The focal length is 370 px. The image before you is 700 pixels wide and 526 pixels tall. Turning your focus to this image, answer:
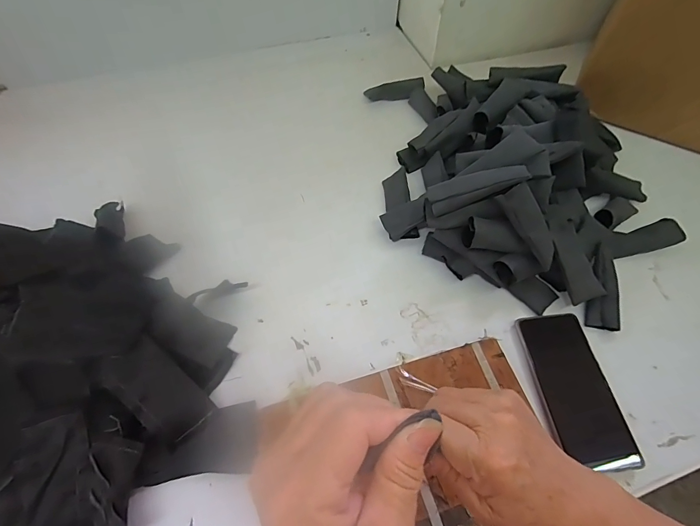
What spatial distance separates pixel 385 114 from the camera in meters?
0.636

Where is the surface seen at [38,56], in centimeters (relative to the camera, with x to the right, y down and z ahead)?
(-58.8, -38.9, 69.1)

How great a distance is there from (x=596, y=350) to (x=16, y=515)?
0.589 metres

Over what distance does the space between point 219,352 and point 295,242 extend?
17.1cm

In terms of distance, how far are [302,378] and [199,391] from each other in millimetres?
106

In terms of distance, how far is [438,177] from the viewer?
20.44 inches

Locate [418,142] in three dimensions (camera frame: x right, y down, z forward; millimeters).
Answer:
(101, -179, 545)

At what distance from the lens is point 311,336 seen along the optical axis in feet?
1.411

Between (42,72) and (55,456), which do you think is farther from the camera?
(42,72)

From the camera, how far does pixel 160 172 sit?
58.9 centimetres

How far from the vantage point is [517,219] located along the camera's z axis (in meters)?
0.404

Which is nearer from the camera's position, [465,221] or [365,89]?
[465,221]

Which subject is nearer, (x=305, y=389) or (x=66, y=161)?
(x=305, y=389)

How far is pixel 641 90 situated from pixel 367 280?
0.636 metres

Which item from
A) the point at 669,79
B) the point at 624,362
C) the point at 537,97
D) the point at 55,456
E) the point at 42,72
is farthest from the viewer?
the point at 42,72

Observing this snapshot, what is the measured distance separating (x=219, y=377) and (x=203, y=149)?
41.7 centimetres

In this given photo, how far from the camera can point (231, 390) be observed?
1.283 feet

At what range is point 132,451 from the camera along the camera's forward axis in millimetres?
325

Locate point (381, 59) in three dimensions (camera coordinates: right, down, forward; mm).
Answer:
(62, -396, 716)

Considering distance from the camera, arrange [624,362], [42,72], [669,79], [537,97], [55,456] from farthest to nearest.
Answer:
[42,72], [669,79], [537,97], [624,362], [55,456]

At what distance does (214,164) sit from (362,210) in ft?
0.889

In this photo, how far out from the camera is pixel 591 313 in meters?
0.440

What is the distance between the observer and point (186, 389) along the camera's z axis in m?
0.374
